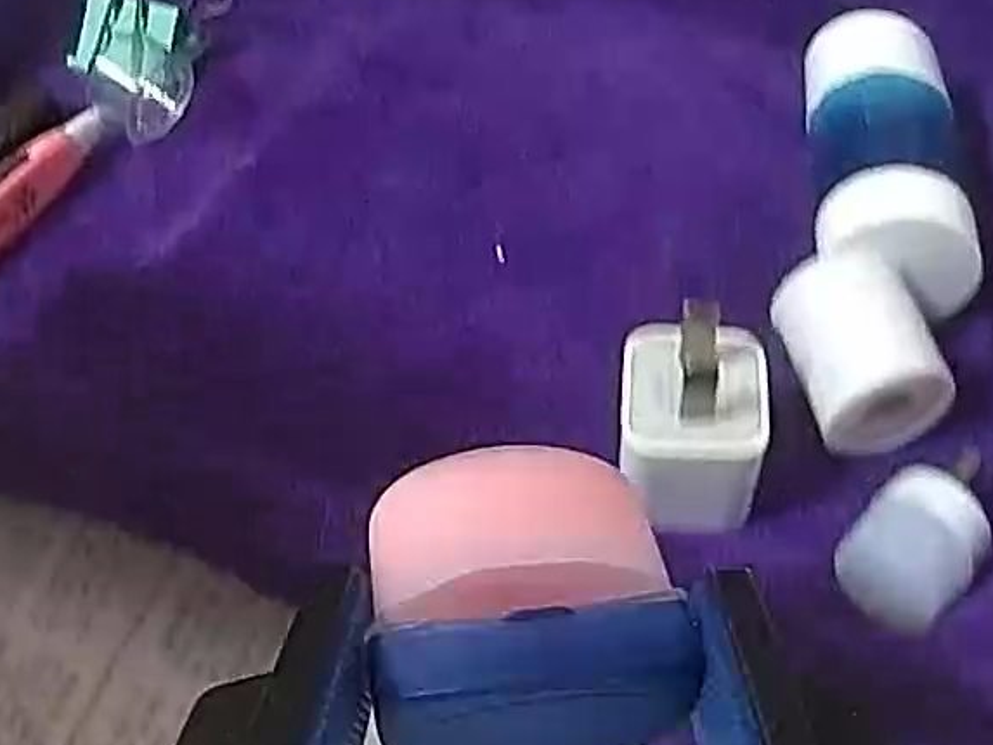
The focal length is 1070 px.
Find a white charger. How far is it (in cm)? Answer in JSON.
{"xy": [697, 380], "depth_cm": 18.3}
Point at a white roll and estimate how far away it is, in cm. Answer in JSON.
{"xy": [870, 364], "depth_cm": 19.2}
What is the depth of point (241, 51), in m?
0.312
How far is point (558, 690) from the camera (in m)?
0.104
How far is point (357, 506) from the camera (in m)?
0.174
